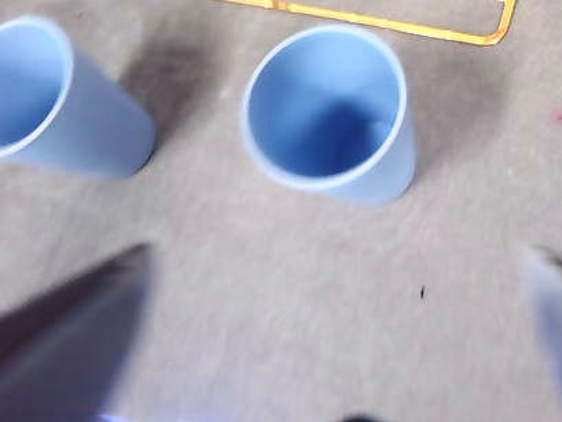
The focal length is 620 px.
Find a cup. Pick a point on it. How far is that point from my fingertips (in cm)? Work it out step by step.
Where the fingertips would meet: pixel (351, 259), depth ≈ 13.4 cm
Cup: pixel (28, 101), depth ≈ 40.6 cm
Ahead = object depth - fingertip depth = 40.6 - 13.4 = 27.2 cm
Right of the fingertips ≈ -21.1 cm
Down from the fingertips ≈ -5.1 cm
Total distance = √(ahead² + right² + down²) = √(27.2² + (-21.1)² + (-5.1)²) = 34.8 cm
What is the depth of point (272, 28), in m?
0.445
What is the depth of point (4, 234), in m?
0.447
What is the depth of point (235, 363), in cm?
37.7
